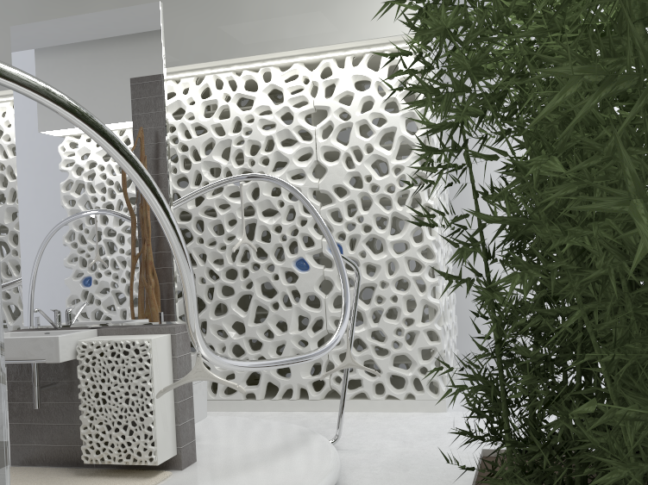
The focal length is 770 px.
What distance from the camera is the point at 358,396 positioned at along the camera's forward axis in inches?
269

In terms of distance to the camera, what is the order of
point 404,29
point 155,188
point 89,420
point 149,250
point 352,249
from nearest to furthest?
point 155,188, point 89,420, point 149,250, point 404,29, point 352,249

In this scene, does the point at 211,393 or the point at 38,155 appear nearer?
the point at 38,155

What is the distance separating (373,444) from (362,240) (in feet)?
6.13

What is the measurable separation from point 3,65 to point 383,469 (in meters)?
3.64

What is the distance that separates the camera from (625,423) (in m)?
1.51

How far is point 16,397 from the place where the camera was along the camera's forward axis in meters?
4.82

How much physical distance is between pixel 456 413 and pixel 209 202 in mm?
2882

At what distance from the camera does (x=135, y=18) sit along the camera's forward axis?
4.74 m

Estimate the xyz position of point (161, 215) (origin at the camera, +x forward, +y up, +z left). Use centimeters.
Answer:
(268, 9, 57)

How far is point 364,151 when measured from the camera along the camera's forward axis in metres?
6.66

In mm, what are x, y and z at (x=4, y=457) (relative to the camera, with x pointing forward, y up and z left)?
(3052, -859, 1277)

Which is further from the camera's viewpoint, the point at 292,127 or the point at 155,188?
the point at 292,127

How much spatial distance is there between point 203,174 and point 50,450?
3060 mm

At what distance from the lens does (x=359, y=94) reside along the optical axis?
262 inches

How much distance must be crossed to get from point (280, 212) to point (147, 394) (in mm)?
2652

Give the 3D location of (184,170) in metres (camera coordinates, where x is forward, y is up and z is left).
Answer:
(7.14, 0.67, 1.31)

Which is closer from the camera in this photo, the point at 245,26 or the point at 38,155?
the point at 38,155

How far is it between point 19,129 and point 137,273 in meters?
1.28

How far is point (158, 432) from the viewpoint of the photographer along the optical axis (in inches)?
170

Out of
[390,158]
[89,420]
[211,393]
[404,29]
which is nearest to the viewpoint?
[89,420]

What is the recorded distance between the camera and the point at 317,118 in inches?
283

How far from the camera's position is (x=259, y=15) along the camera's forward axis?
21.3ft
